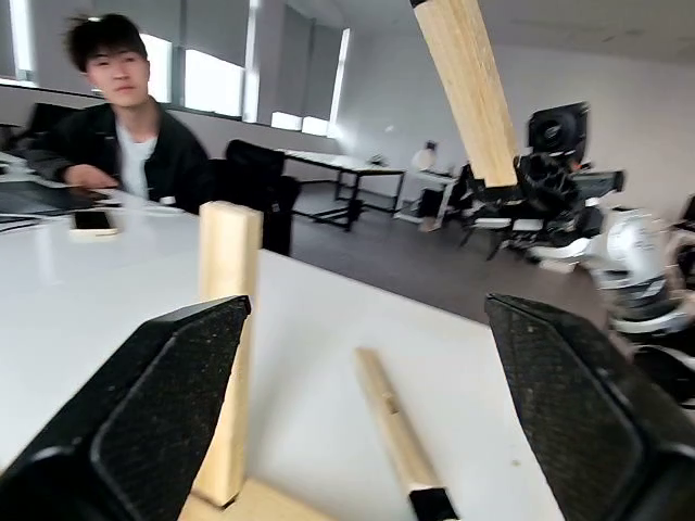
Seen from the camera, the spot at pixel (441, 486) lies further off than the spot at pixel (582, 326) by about 23 centimeters.
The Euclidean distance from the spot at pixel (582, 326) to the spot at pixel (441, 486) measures 29 centimeters.
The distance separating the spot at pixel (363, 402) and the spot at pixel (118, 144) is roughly 104 centimeters.
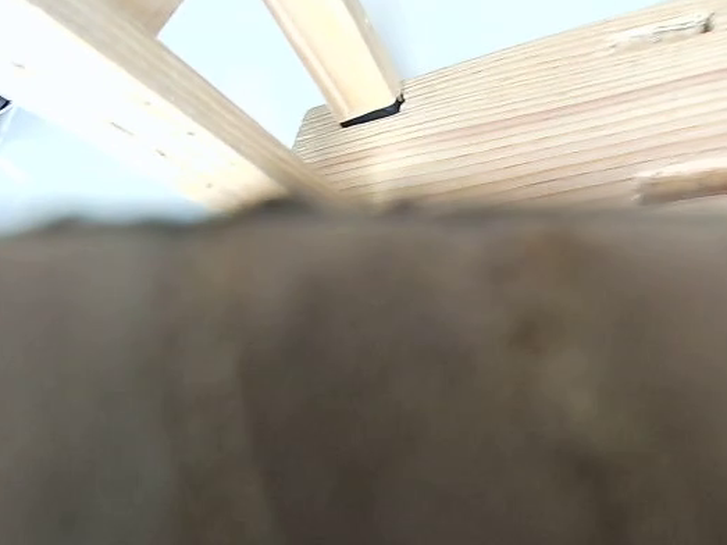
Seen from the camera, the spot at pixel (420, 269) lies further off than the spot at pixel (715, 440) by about 3 centimeters.
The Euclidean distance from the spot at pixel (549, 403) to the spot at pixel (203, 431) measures 6 centimeters.
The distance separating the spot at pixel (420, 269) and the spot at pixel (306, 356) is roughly 3 centimeters.
